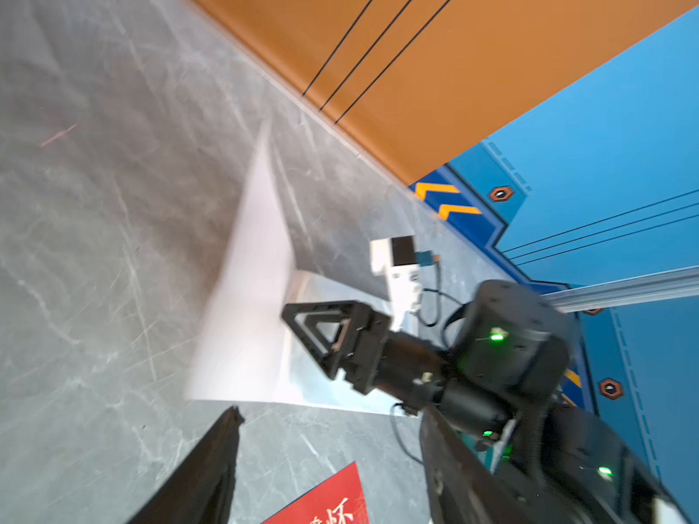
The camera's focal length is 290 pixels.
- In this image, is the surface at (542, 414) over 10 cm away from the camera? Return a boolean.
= true
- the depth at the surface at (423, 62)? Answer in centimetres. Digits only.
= 43
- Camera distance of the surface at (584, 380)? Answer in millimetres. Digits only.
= 779
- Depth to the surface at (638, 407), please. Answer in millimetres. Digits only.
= 687
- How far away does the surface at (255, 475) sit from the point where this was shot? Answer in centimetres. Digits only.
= 29
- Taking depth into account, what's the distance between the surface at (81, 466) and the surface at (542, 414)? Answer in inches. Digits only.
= 13
